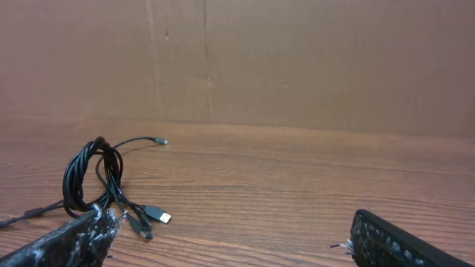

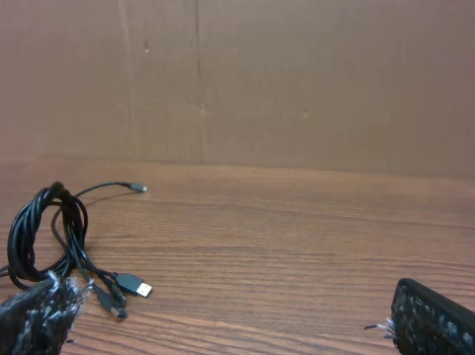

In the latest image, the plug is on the left.
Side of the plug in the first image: left.
